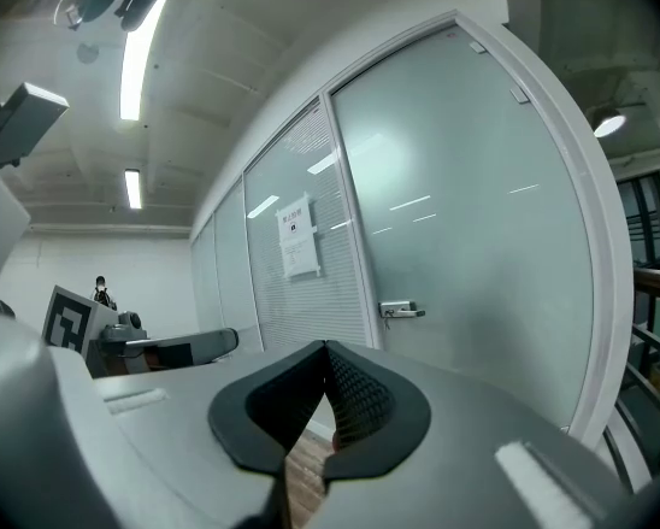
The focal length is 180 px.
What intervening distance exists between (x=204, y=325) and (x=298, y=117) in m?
3.677

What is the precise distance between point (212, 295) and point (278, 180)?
2076mm

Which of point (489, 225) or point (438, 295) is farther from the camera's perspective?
point (438, 295)

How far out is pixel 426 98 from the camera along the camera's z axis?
20.62 inches

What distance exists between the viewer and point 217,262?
6.788ft

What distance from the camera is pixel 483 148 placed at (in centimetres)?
43.9

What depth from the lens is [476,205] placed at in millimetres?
491

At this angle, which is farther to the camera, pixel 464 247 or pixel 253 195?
pixel 253 195

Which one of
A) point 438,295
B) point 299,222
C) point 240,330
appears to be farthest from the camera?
point 240,330

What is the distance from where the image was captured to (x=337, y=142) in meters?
0.807

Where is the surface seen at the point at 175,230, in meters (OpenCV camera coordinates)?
(-3.393, -0.710, 3.231)

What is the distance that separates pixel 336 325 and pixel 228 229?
5.192 feet

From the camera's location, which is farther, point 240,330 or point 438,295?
point 240,330

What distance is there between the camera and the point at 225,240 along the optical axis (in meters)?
1.828

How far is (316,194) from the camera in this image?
0.933 m

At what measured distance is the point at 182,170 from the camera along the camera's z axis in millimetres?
2531

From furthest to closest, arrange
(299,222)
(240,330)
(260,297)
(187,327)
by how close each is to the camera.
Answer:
(187,327)
(240,330)
(260,297)
(299,222)

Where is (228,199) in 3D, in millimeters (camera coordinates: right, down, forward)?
(-1120, -707, 1770)

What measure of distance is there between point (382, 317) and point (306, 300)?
0.451m

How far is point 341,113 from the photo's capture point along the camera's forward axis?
80.4cm

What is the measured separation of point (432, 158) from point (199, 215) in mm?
3550

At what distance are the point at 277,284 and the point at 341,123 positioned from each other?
105.6cm

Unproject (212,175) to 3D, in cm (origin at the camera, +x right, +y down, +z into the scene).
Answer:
(-173.4, -129.9, 222.6)
